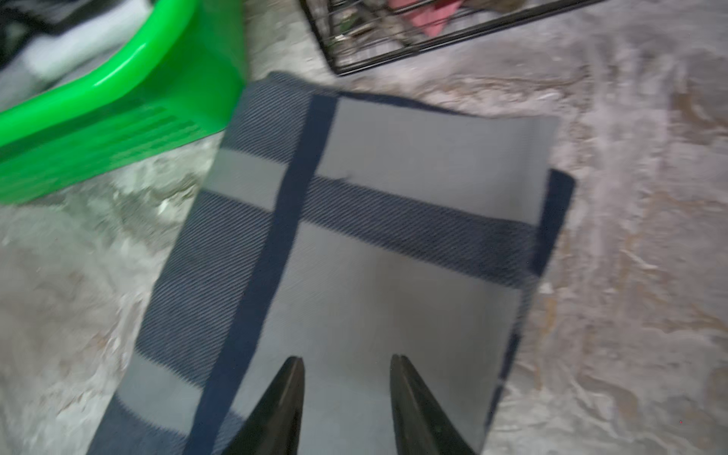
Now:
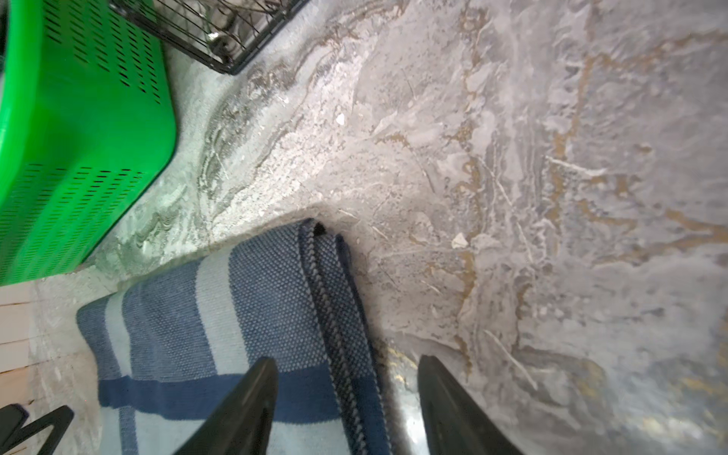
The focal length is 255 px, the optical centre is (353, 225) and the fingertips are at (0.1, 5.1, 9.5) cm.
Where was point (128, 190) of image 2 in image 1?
[168, 142]
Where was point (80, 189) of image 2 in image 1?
[128, 127]
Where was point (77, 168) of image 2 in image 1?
[152, 106]
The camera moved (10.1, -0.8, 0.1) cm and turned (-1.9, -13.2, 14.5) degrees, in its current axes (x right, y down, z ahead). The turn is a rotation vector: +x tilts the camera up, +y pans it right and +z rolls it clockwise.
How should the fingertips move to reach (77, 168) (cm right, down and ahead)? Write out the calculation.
In image 1: (152, 106)
Lens distortion: small
Without the rotation = (152, 106) rotated by (1.9, 13.2, -14.5) degrees = (212, 154)
Disparity in x = 212 - 77 = 135 px
Pixels from centre = 212 - 353 = -141 px
Depth = (focal length * move right - pixels from centre * move ahead) / disparity = (255 * 10.1 - (-141) * 0.1) / 135 = (2575.5 - (-14.1)) / 135 = 2589.6 / 135 = 19.2 cm
Right of the camera ≈ -20.8 cm
Down from the camera ≈ -4.0 cm
From the fingertips = (right, down, depth) - fingertips = (-20.8, -4.0, 19.2) - (0.1, 5.1, 9.5) = (-20.9, -9.1, 9.7) cm
Between the fingers? no
